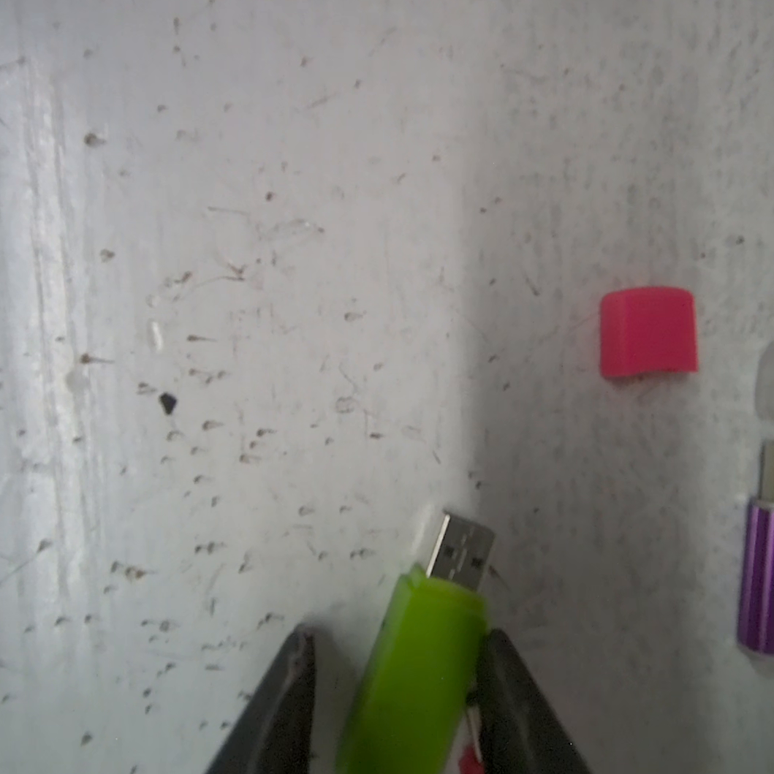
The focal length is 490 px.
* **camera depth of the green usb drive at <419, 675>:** 9.2 cm
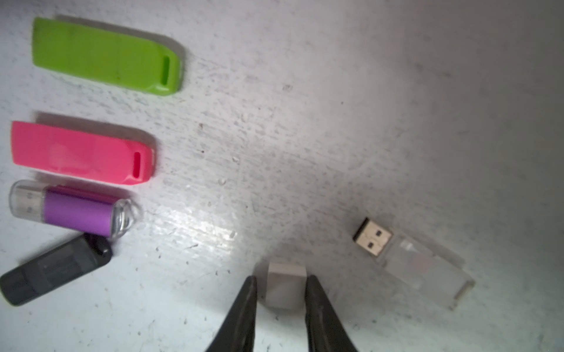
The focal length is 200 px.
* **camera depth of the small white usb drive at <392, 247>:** 8.5 cm
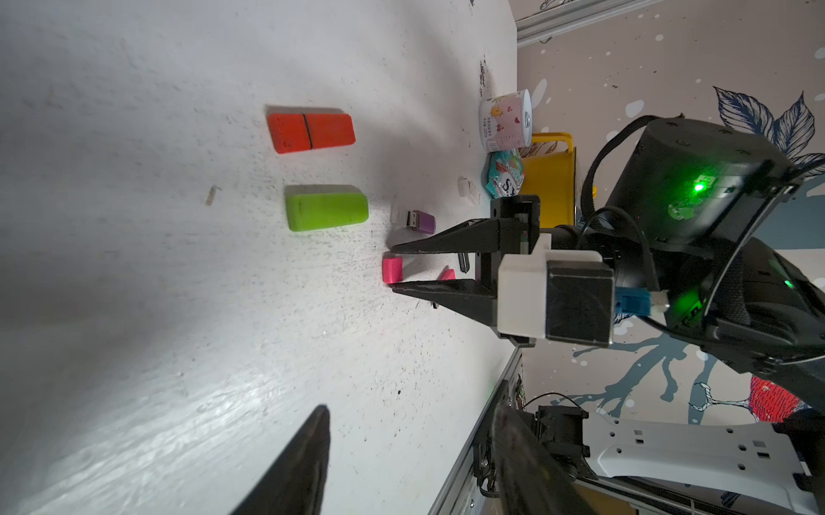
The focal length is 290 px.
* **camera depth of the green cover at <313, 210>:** 15.3 cm
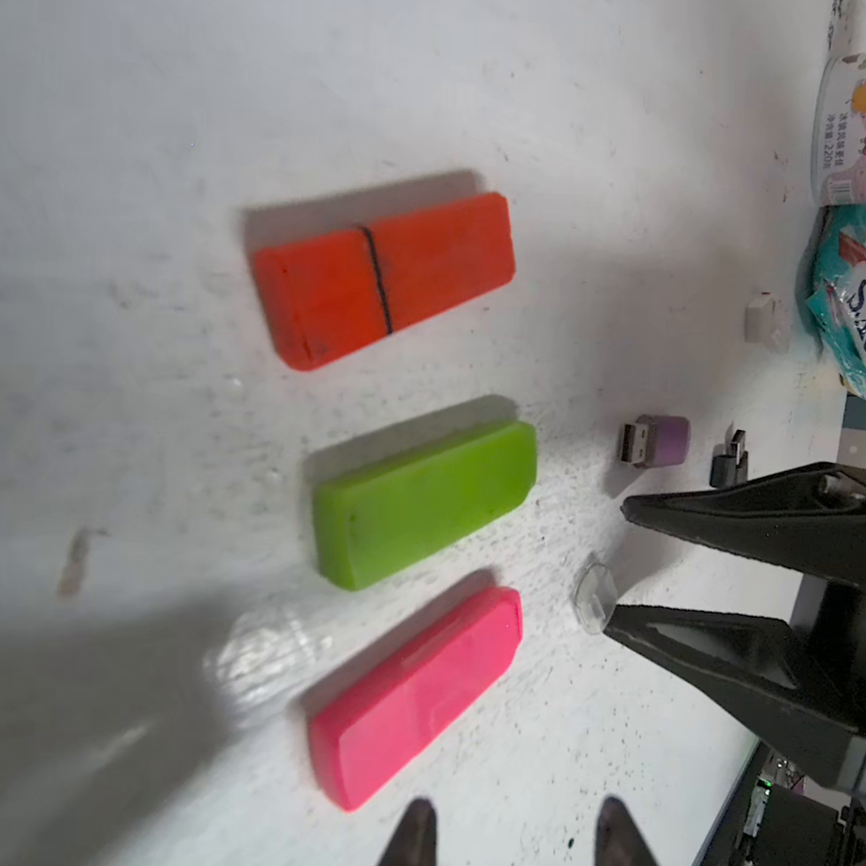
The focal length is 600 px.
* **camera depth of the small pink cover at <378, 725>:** 11.3 cm
